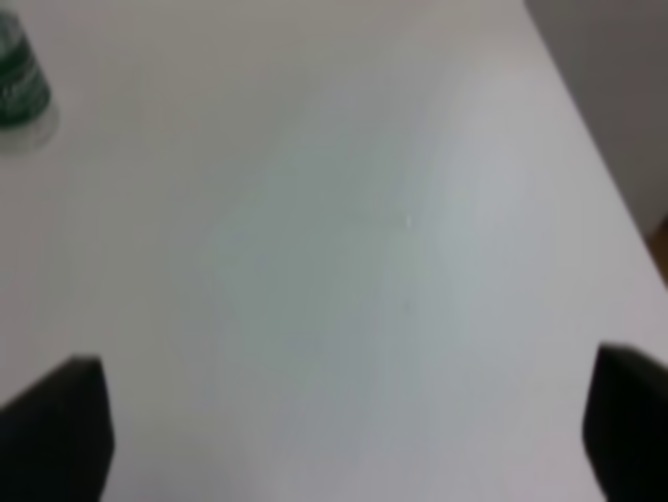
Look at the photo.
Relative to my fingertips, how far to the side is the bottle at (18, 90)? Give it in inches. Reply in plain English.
The off-center distance of the bottle at (18, 90) from the gripper centerline is 6.9 inches to the left.
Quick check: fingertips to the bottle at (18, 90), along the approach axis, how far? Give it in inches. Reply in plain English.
The forward distance from the fingertips along the approach axis to the bottle at (18, 90) is 11.1 inches.
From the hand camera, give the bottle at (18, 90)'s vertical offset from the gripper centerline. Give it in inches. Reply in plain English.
Aligning the fingers with the bottle at (18, 90), as seen in the wrist camera, takes a vertical move of 0.7 inches up.
